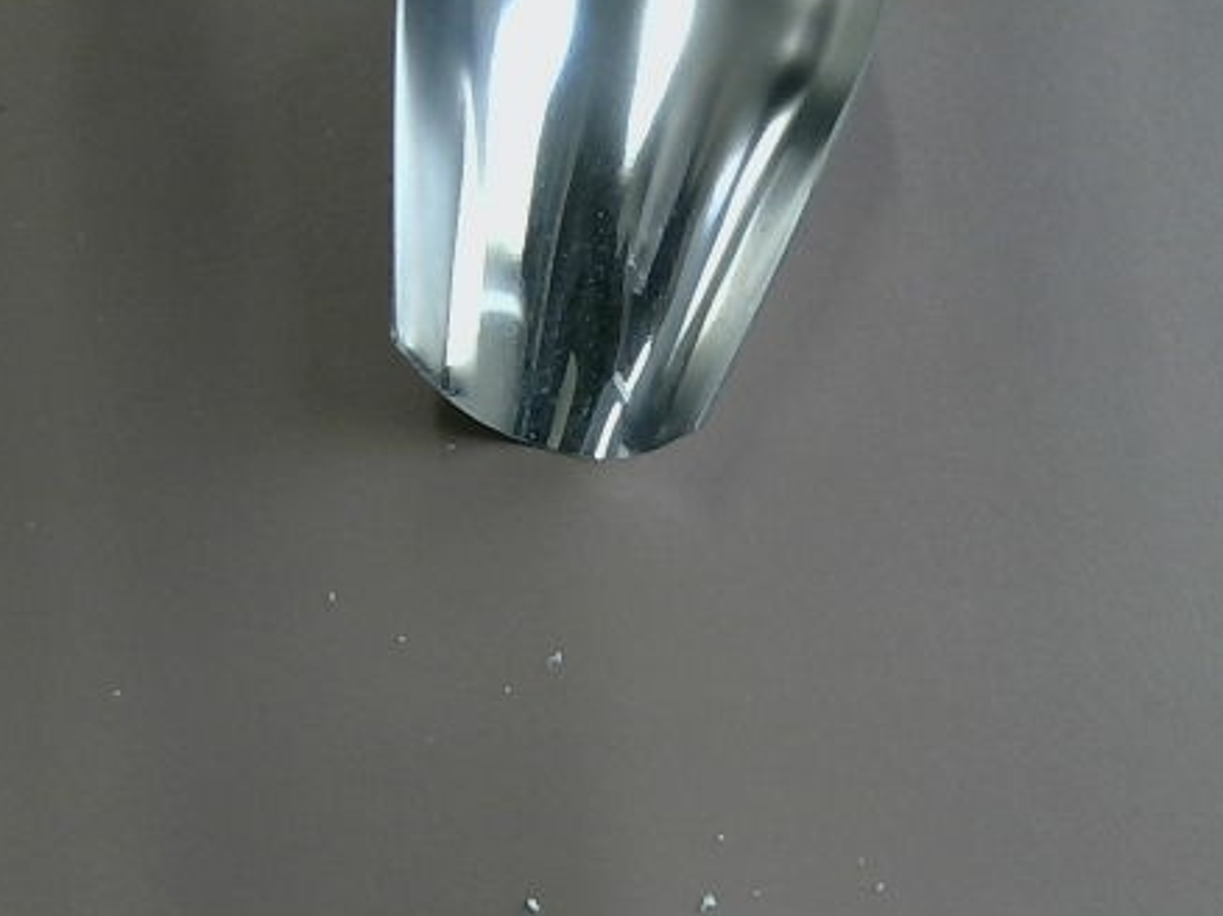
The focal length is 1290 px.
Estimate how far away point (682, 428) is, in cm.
27.7
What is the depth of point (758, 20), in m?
0.269
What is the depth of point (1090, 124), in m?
0.289
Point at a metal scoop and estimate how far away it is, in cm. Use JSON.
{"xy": [621, 163], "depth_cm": 27.3}
